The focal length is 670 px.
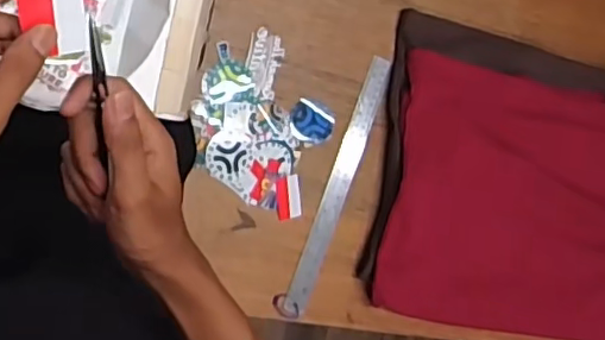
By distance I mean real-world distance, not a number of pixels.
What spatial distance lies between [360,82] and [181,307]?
47.0 cm

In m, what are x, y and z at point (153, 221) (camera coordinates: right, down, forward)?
(-0.092, 0.032, 0.411)

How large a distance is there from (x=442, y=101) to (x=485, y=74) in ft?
0.251

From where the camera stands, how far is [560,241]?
0.972 meters

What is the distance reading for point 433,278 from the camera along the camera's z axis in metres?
0.897

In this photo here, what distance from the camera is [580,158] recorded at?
0.950 metres

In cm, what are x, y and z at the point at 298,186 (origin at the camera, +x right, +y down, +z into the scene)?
(-0.5, 1.9, 81.8)

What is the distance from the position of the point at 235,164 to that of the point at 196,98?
0.091m

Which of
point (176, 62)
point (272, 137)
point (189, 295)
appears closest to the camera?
point (189, 295)

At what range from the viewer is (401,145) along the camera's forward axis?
833 millimetres

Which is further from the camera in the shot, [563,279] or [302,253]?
[563,279]

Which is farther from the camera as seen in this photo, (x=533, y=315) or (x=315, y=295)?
(x=533, y=315)

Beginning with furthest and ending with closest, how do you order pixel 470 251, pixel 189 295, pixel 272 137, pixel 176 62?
pixel 470 251 → pixel 272 137 → pixel 176 62 → pixel 189 295

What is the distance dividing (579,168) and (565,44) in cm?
17.1

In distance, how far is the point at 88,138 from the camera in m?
0.411

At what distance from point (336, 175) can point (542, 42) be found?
1.161ft

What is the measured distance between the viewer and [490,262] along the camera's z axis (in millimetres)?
935

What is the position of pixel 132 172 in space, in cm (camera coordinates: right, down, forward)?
(-10.2, 0.2, 39.7)

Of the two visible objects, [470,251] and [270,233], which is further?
[470,251]

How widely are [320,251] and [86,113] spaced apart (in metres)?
0.478

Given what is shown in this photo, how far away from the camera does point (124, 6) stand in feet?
1.854

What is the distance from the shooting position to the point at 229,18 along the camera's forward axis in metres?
0.781

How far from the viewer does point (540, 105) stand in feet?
3.015
